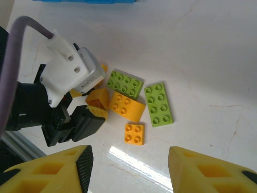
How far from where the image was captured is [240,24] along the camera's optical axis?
0.211 m

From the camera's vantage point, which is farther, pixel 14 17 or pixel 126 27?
pixel 14 17

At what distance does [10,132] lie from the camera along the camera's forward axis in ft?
1.429

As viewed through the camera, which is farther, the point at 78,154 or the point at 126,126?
the point at 126,126

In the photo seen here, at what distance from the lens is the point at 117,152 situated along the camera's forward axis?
0.897 ft

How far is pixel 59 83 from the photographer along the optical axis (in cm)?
18.4

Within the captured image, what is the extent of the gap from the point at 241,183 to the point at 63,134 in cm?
19.8

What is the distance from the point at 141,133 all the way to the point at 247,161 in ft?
0.455

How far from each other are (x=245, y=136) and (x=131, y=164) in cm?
16.6

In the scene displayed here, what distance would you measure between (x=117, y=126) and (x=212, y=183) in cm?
22.8

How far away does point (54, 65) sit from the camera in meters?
0.185

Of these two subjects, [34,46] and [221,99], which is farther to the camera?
[34,46]

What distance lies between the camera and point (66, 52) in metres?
0.173

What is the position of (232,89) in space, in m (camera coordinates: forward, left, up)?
(0.207, -0.138, 0.009)

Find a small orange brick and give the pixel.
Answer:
(134, 133)

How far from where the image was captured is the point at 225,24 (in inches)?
8.62

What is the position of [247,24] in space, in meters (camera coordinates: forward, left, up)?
(0.208, -0.159, 0.095)

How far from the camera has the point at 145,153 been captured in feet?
0.820
